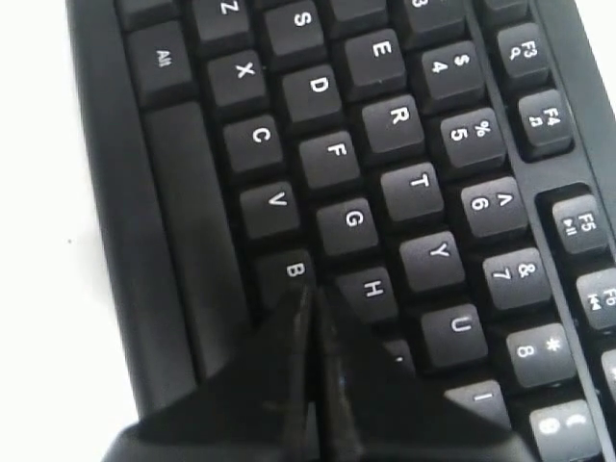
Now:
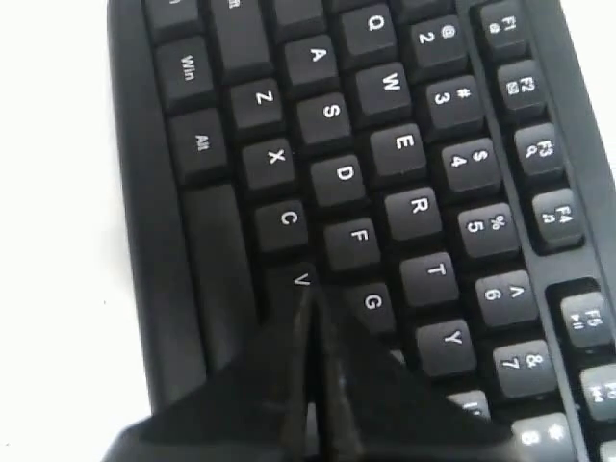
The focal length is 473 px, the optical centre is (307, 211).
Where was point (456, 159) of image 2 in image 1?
[456, 132]
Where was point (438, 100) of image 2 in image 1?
[435, 68]
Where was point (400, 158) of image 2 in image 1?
[396, 133]
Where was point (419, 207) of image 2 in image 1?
[418, 185]
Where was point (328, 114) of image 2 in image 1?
[316, 87]
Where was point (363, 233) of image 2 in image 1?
[358, 215]
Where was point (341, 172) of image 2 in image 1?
[332, 150]
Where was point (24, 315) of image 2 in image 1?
out of view
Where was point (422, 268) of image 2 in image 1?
[423, 249]
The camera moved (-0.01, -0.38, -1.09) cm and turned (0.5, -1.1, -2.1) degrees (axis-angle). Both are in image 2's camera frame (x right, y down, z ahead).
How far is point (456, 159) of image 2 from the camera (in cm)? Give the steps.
Same point in image 1: (456, 132)
Lens distortion: small
Without the rotation = (456, 132) rotated by (-0.5, 1.1, 2.1) degrees = (469, 141)
Disparity in y = 141 - 159 = -18 px
Pixels from centre = 141 - 211 = -70 px
Depth = (focal length * move down - pixels from centre * move ahead) / disparity = (473 * (-0.38) - (-70) * (-1.09)) / (-18) = (-179.74 - 76.3) / (-18) = -256.04 / (-18) = 14.2 cm
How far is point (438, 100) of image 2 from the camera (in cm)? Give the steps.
Same point in image 1: (435, 68)
Lens distortion: small
Without the rotation = (435, 68) rotated by (-0.5, 1.1, 2.1) degrees = (450, 77)
Disparity in y = 77 - 100 = -23 px
Pixels from centre = 77 - 211 = -134 px
Depth = (focal length * move down - pixels from centre * move ahead) / disparity = (473 * (-0.38) - (-134) * (-1.09)) / (-23) = (-179.74 - 146.06) / (-23) = -325.8 / (-23) = 14.2 cm
